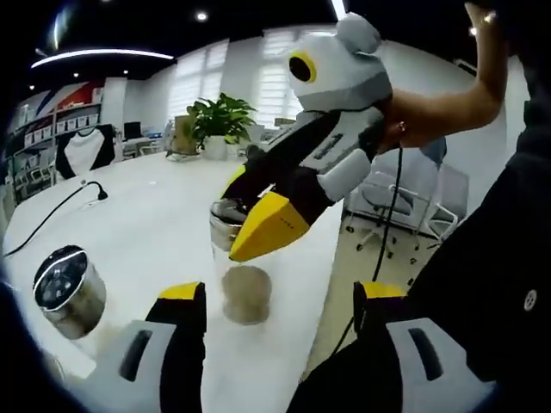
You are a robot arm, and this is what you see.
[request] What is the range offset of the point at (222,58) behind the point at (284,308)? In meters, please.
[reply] Seen from the camera, the point at (222,58) lies further off than the point at (284,308) by about 2.07 meters.
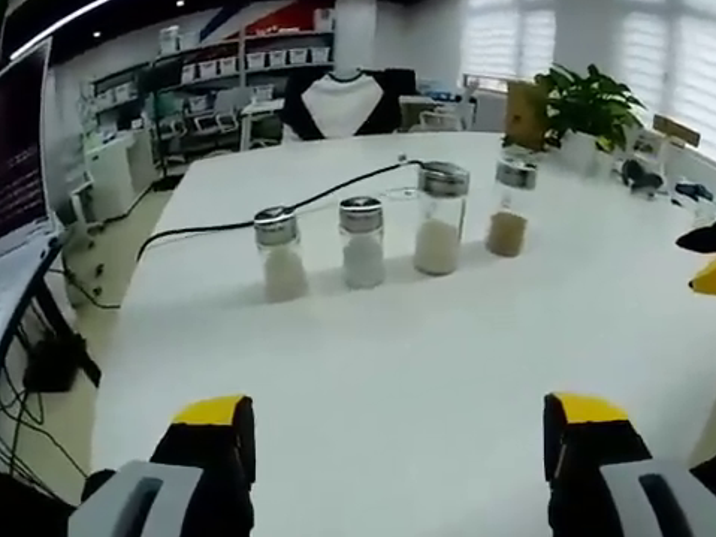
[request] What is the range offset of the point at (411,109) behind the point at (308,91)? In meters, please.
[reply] Seen from the camera, the point at (411,109) lies further off than the point at (308,91) by about 1.77 meters.
